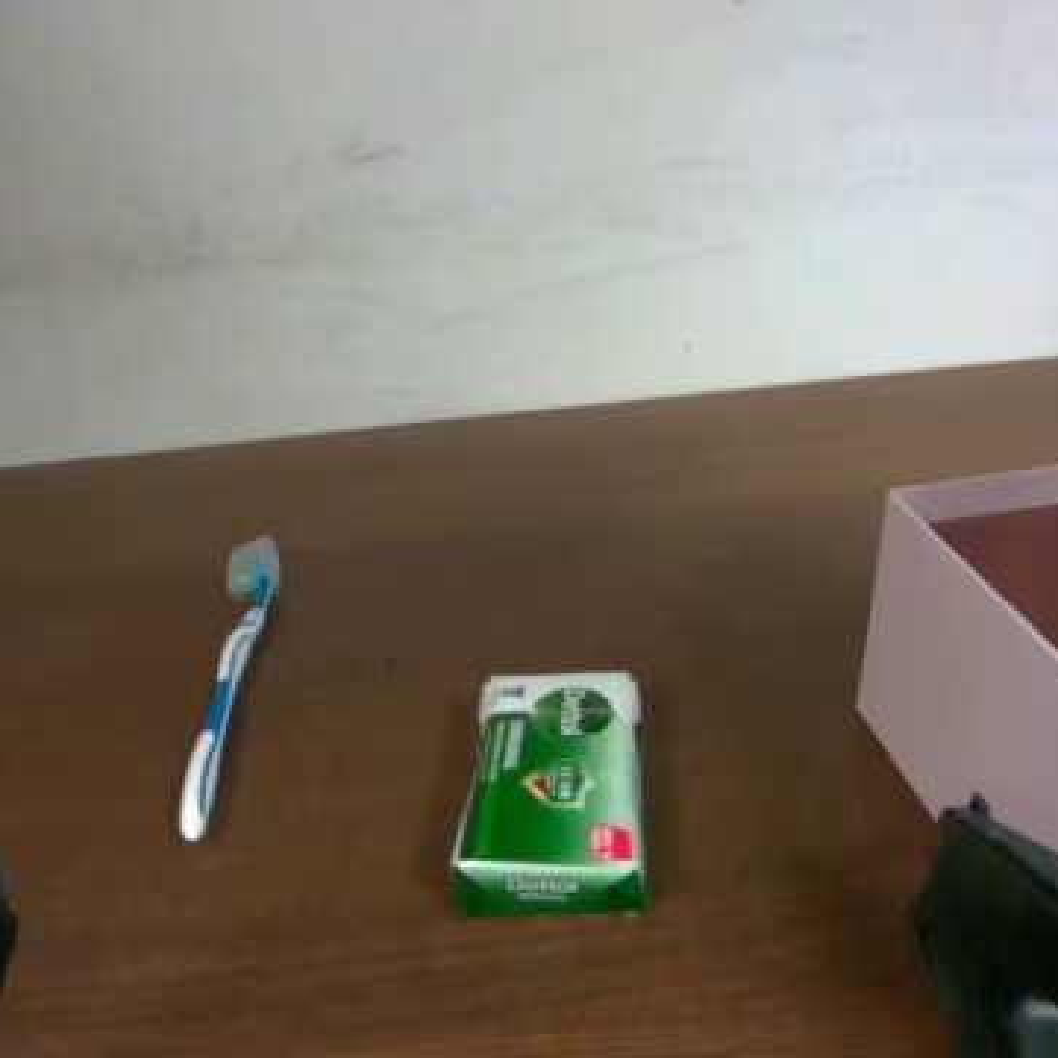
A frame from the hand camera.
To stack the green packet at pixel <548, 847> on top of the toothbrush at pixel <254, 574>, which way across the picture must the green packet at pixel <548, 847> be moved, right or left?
left

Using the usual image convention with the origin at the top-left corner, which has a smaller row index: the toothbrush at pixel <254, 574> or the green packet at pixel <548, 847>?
the toothbrush

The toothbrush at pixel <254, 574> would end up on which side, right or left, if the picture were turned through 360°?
left

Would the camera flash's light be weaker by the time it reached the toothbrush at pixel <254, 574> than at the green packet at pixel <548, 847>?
yes

